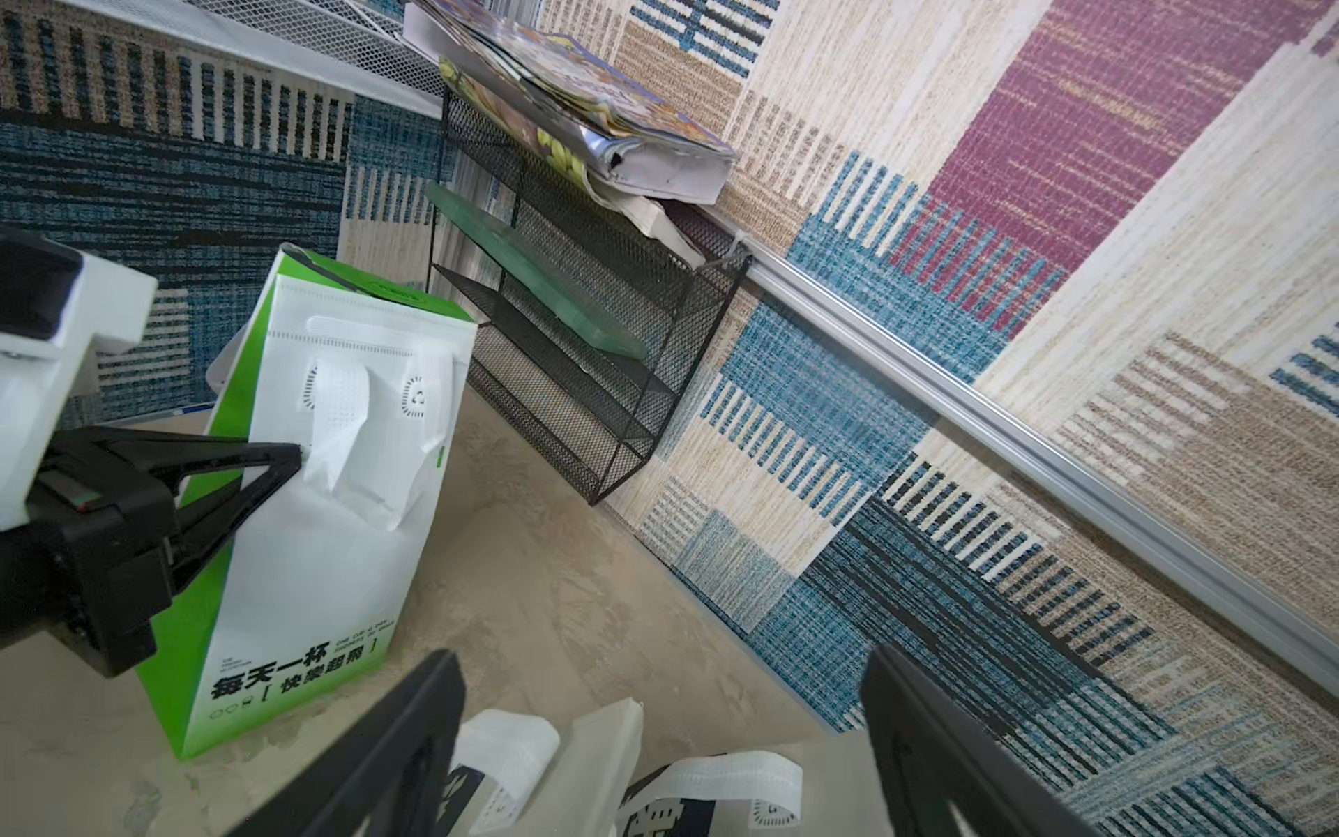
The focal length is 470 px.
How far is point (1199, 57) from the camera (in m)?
0.321
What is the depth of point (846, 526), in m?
0.542
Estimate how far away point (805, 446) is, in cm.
54.3
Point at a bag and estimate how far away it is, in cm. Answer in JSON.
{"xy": [351, 364], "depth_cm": 26.9}
